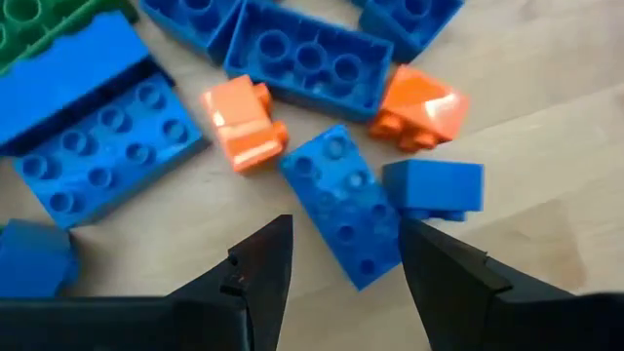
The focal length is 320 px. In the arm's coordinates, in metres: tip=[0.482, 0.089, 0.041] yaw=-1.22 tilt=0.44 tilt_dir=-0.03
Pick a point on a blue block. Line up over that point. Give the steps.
Blue block: at (326, 171)
Spot straight below the gripper: (330, 228)
Error right in the image ≈ -0.002 m
Error up in the image ≈ 0.024 m
Image right, in the arm's axes = (cos(yaw), sin(yaw)) = (cos(-1.22), sin(-1.22)) = (0.344, -0.939)
Image up, in the arm's axes = (-sin(yaw), cos(yaw)) = (0.939, 0.344)
Move = error right · image right + error up · image up = -0.002 · (0.344, -0.939) + 0.024 · (0.939, 0.344) = (0.022, 0.010) m
Goal = tip + move = (0.482, 0.089) + (0.022, 0.010) = (0.504, 0.099) m
Distance to move = √(0.022² + 0.010²) = 0.024 m
Already lined up (within 0.02 m)? 0.024 ≥ 0.02, so no
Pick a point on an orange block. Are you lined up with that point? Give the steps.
Orange block: at (423, 110)
Spot straight below the gripper: (330, 228)
Error right in the image ≈ 0.035 m
Error up in the image ≈ 0.047 m
Image right, in the arm's axes = (cos(yaw), sin(yaw)) = (cos(-1.22), sin(-1.22)) = (0.344, -0.939)
Image up, in the arm's axes = (-sin(yaw), cos(yaw)) = (0.939, 0.344)
Move = error right · image right + error up · image up = 0.035 · (0.344, -0.939) + 0.047 · (0.939, 0.344) = (0.056, -0.017) m
Goal = tip + move = (0.482, 0.089) + (0.056, -0.017) = (0.538, 0.072) m
Distance to move = √(0.056² + (-0.017)²) = 0.059 m
Lined up (within 0.02 m)? 0.059 ≥ 0.02, so no
